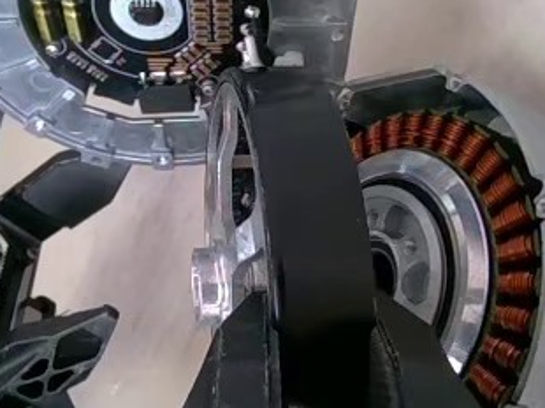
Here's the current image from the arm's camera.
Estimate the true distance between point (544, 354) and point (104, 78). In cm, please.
About 10.3 cm apart.

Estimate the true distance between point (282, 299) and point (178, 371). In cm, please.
About 18.1 cm apart.

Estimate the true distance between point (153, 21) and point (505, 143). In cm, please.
About 7.3 cm apart.

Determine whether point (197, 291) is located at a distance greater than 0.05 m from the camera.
yes

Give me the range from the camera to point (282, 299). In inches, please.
Its depth is about 3.3 in.

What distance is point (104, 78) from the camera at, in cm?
That's 15.2 cm.

